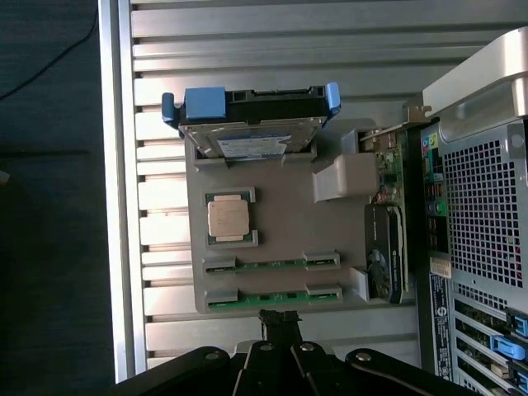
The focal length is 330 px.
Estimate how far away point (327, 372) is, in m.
0.089
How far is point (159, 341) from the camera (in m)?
0.365
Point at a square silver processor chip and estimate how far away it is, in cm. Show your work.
Position in the image: (228, 212)
Opposite edges: (227, 196), (229, 240)
Size in the image = √((229 - 227)² + (240 - 196)²) = 44 px
Real size ≈ 4.8 cm
Depth = focal length · real size / size in the image = 330 · 4.8 / 44 = 36.0 cm
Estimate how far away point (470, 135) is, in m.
0.276
